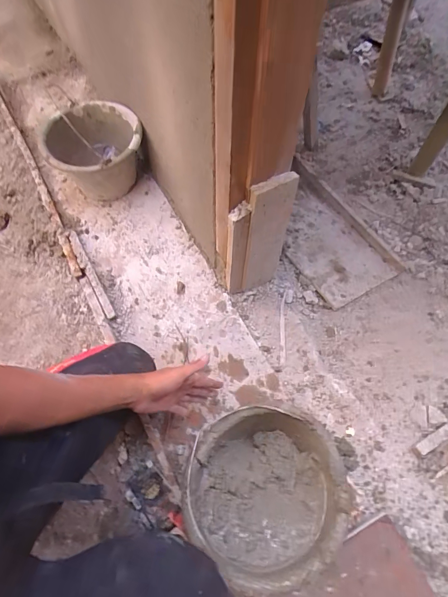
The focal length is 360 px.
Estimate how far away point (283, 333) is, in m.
0.886
